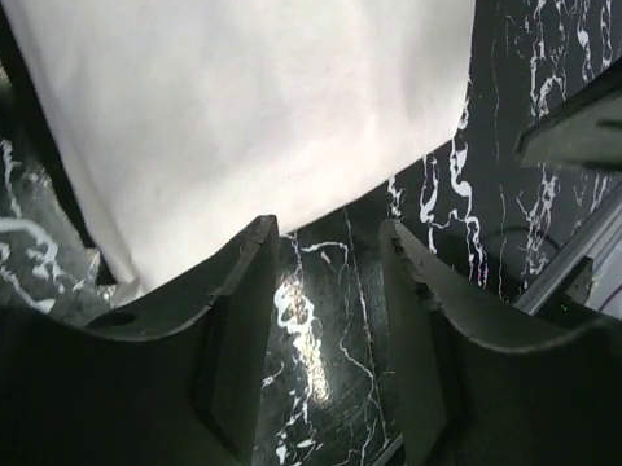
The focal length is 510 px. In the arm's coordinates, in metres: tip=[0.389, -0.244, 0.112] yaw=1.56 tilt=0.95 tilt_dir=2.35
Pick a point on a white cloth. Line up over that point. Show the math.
White cloth: at (242, 21)
Spot straight below the gripper: (195, 177)
Offset right in the picture ≈ 0.023 m
Offset up in the picture ≈ 0.061 m
Picture right, in the arm's axes = (cos(yaw), sin(yaw)) = (cos(1.56), sin(1.56)) = (0.011, 1.000)
Picture up, in the arm's axes = (-sin(yaw), cos(yaw)) = (-1.000, 0.011)
Move = offset right × picture right + offset up × picture up = 0.023 × (0.011, 1.000) + 0.061 × (-1.000, 0.011) = (-0.061, 0.024) m
Target = tip + move = (0.389, -0.244) + (-0.061, 0.024) = (0.328, -0.220) m
Length of the move = √((-0.061)² + 0.024²) = 0.066 m
Lined up before the move (within 0.02 m)? 0.066 ≥ 0.02, so no
